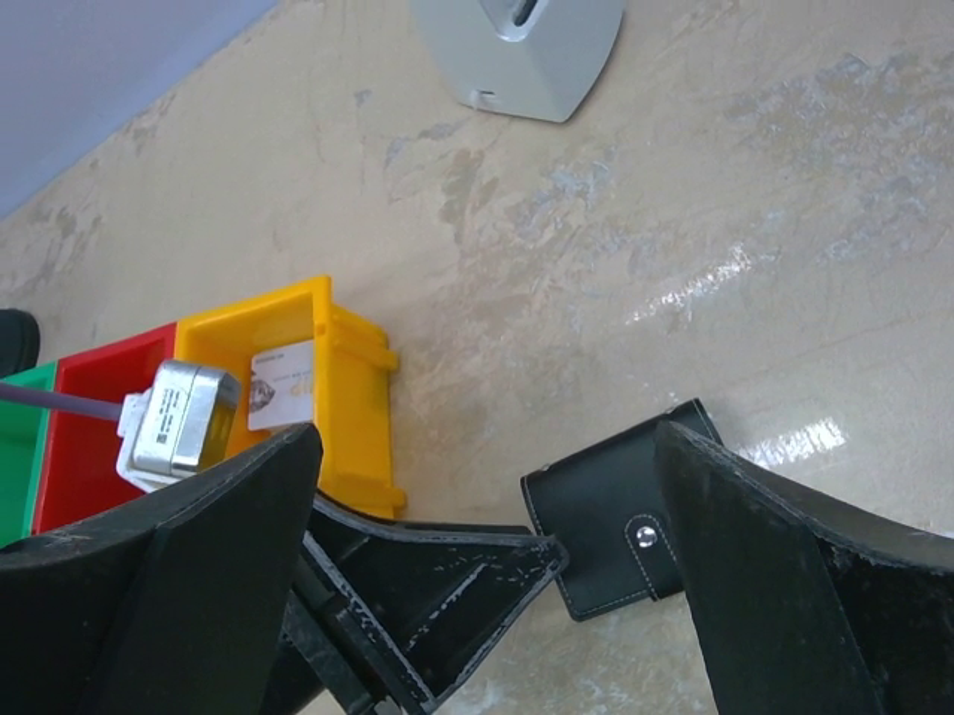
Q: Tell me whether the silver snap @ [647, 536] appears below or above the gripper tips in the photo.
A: Below.
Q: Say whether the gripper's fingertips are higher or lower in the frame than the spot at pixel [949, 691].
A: Higher.
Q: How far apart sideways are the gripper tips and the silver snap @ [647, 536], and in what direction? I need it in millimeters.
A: 77 millimeters right.
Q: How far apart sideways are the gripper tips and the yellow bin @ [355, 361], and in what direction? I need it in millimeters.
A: 77 millimeters left.
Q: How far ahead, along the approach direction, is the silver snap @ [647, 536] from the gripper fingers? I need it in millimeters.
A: About 34 millimeters.
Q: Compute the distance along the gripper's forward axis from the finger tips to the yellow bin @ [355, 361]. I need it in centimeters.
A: About 14.1 centimeters.
